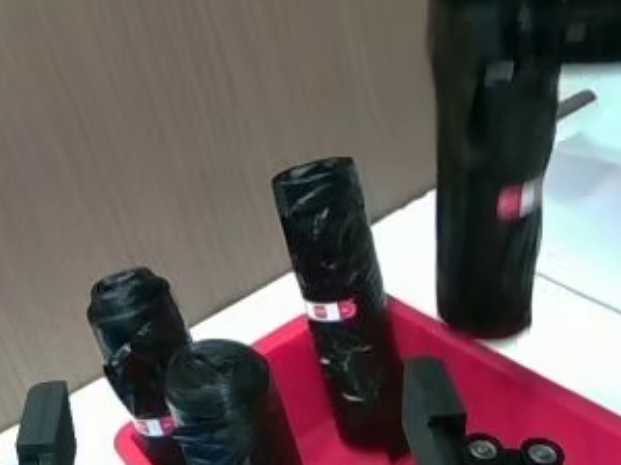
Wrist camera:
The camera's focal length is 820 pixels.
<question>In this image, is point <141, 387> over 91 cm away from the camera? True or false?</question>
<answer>False</answer>
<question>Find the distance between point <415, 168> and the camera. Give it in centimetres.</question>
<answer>73.6 cm</answer>
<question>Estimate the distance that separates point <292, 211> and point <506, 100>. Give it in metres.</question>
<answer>0.158 m</answer>
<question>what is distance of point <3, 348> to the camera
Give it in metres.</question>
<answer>0.567 m</answer>
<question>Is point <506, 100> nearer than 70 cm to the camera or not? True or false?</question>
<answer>True</answer>
